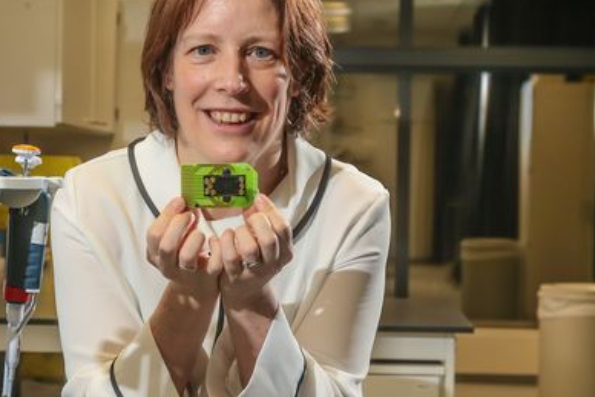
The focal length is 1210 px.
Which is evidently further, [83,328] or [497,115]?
[497,115]

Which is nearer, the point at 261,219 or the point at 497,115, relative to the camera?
the point at 261,219

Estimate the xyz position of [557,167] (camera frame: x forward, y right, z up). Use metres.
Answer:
(6.42, 1.37, 0.16)

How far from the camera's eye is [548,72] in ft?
20.3

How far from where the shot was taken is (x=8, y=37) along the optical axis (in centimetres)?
434

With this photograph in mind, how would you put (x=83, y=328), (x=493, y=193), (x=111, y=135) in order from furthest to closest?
(x=493, y=193) → (x=111, y=135) → (x=83, y=328)

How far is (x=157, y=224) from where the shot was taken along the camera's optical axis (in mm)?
1175

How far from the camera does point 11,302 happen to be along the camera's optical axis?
107 cm

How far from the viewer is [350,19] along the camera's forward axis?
633 centimetres

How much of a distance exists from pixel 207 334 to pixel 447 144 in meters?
5.11

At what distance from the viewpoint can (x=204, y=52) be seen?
1460mm

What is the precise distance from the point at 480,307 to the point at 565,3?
165 centimetres

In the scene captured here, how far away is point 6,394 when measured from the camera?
1089 mm

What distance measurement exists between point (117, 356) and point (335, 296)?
0.28m

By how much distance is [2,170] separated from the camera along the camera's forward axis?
1.07m

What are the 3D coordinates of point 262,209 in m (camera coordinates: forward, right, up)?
(1.21, -0.03, -0.01)

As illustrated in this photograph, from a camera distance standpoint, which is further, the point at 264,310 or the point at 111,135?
the point at 111,135

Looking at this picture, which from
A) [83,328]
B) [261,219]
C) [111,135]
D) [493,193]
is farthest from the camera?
[493,193]

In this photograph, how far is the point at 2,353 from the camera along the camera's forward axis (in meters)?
3.36

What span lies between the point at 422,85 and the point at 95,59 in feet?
6.58

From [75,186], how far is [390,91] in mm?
4885

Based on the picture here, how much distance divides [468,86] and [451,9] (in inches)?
16.2

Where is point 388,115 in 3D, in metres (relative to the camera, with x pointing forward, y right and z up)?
(6.34, 0.48, 0.43)
